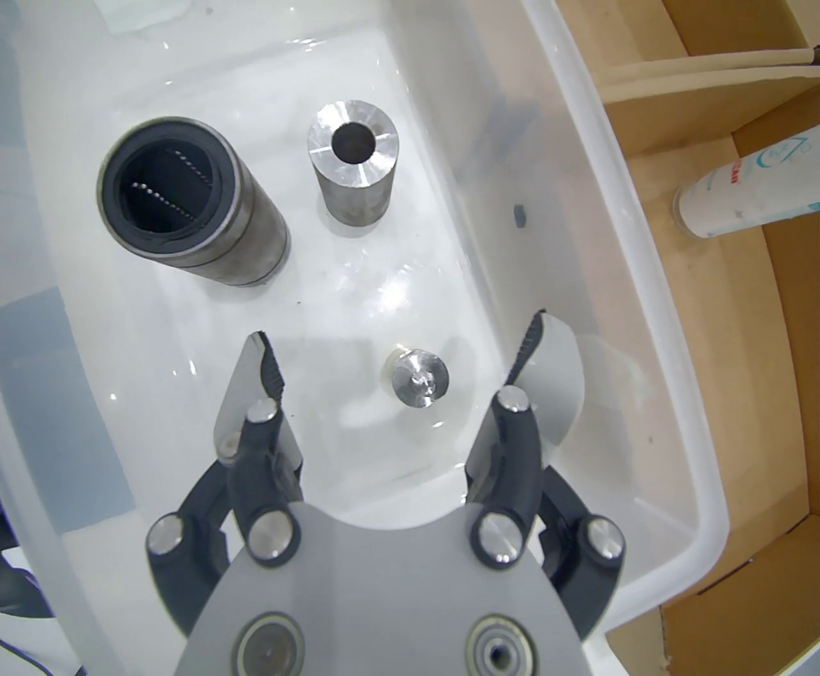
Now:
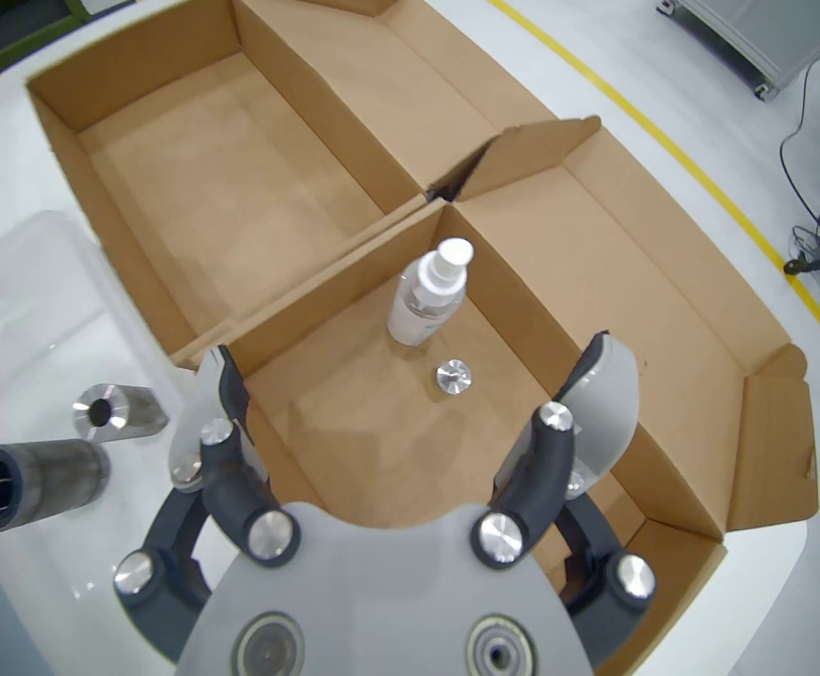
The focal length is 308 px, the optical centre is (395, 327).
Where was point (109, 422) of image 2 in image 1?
[368, 161]
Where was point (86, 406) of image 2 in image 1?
[332, 126]
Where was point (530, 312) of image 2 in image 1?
out of view
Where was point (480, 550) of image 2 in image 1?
on the gripper
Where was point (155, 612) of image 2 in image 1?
on the gripper
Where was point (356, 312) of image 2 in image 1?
[640, 167]
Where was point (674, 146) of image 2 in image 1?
out of view
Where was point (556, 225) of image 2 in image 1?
out of view
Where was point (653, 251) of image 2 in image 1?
out of view
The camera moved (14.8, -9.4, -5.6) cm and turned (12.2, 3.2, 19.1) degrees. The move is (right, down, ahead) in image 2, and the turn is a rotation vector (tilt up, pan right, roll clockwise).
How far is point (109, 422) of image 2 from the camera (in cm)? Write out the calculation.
In image 1: (368, 161)
Lens distortion: too large to triangulate
Depth by eye ≈ 19.1 cm
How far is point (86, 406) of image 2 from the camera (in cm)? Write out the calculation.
In image 1: (332, 126)
Lens distortion: too large to triangulate
Depth by eye ≈ 19.3 cm
